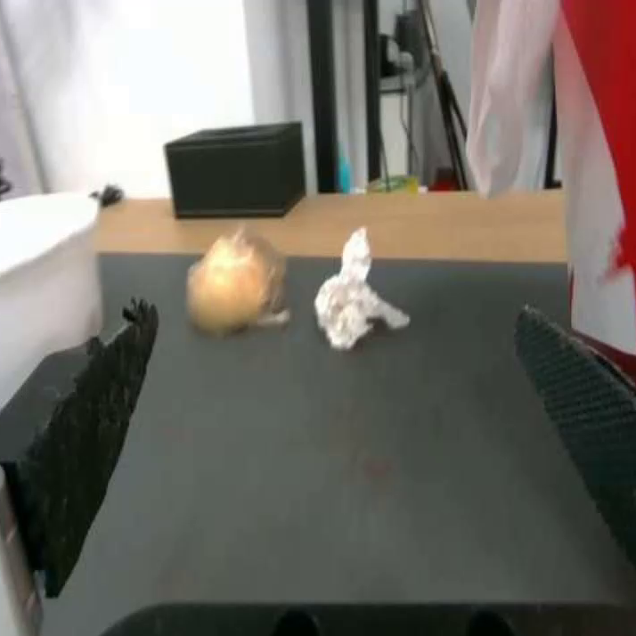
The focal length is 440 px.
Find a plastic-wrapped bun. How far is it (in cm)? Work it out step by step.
Location: (236, 281)
Edge pixels: (187, 283), (283, 278)
Span in pixels = sqrt((283 - 187)**2 + (283 - 278)**2) = 96 px
Physical span ~ 8.9 cm
Distance = focal length * physical span / span in pixels = 440 * 8.9 / 96 = 40.8 cm
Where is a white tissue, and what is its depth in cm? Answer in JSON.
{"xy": [349, 304], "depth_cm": 37.3}
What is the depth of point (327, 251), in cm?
54.0
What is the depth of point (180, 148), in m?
0.697
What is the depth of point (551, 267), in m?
0.444
